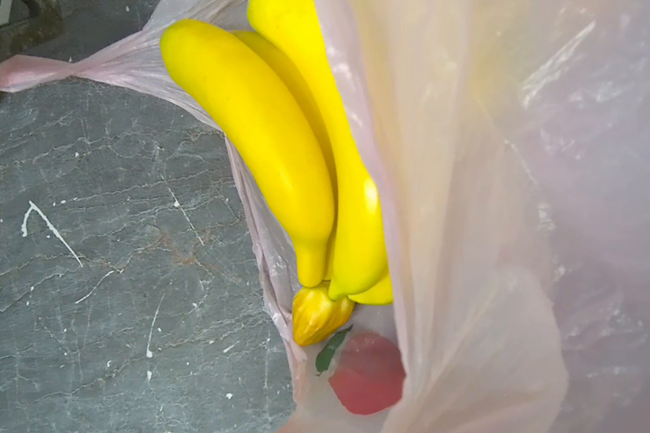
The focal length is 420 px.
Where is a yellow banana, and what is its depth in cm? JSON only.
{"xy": [214, 64], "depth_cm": 18.3}
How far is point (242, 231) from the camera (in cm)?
27.1
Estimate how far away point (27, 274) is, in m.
0.291
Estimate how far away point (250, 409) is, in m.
0.248
